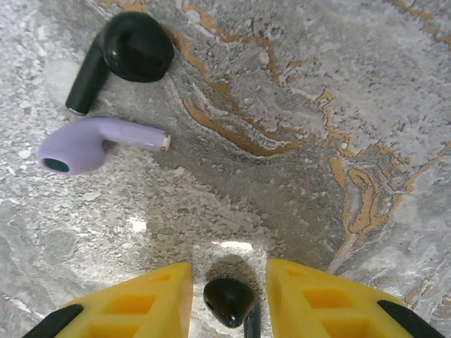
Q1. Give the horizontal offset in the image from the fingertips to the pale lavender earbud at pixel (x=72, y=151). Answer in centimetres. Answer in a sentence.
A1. With respect to the gripper tips, the lateral displacement of the pale lavender earbud is 3.9 centimeters left.

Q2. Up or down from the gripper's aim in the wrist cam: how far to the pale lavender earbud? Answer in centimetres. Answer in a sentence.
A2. To line the gripper up with the pale lavender earbud in its own frame, it must move 4.8 centimeters up.

